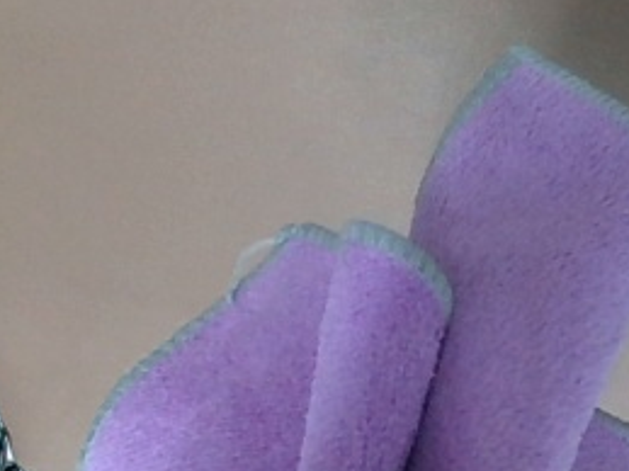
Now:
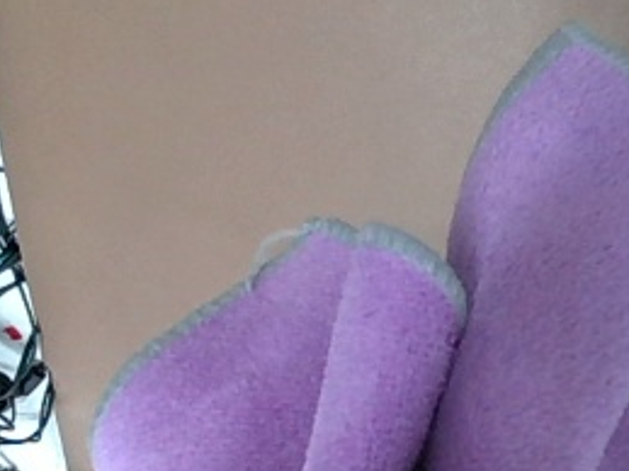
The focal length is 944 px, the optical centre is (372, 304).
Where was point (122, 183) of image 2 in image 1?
[66, 280]
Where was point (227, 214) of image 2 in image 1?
[175, 296]
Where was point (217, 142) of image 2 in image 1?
[154, 228]
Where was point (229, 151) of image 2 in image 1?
[167, 236]
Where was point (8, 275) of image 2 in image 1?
out of view
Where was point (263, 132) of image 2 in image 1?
[198, 213]
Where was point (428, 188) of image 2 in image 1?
hidden
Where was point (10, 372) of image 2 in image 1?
out of view
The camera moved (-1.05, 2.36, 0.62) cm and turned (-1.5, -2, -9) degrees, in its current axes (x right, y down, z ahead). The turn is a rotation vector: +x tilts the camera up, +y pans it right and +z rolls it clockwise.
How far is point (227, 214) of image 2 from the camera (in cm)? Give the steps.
Same point in image 1: (175, 296)
Lens distortion: small
Without the rotation = (175, 296) rotated by (1.5, 2, 9) degrees = (214, 244)
Shift in y = 244 − 214 = 30 px
Pixels from centre = 244 − 304 = -60 px
Depth = (focal length × move down − pixels from centre × move ahead) ÷ shift = (944 × 2.36 − (-60) × 0.62) ÷ 30 = (2227.84 − (-37.2)) ÷ 30 = 2265.04 ÷ 30 = 75.5 cm
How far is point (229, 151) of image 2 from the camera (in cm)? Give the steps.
Same point in image 1: (167, 236)
Lens distortion: small
Without the rotation = (167, 236) rotated by (1.5, 2, 9) degrees = (216, 183)
Shift in y = 183 − 151 = 32 px
Pixels from centre = 183 − 304 = -121 px
Depth = (focal length × move down − pixels from centre × move ahead) ÷ shift = (944 × 2.36 − (-121) × 0.62) ÷ 32 = (2227.84 − (-75.02)) ÷ 32 = 2302.86 ÷ 32 = 72.0 cm
